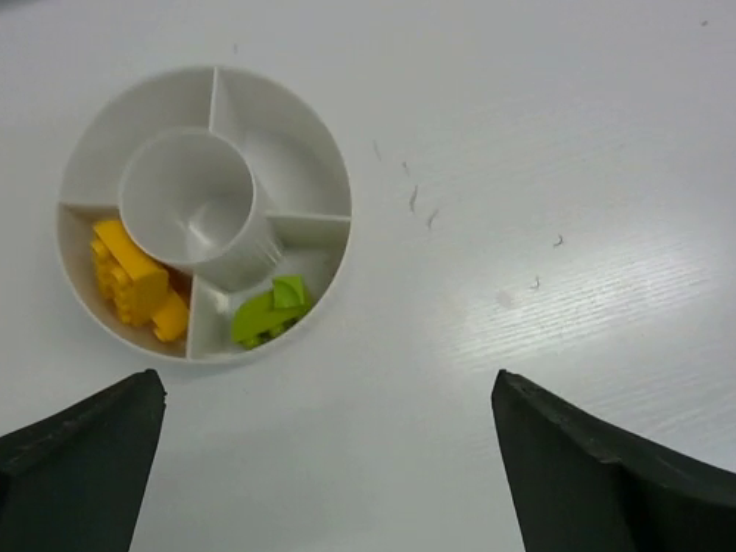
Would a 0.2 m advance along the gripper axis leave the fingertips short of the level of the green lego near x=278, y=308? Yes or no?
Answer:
no
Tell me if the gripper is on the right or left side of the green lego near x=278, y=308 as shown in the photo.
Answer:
right
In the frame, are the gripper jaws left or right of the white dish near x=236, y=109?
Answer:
right
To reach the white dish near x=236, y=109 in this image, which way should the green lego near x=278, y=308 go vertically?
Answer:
up
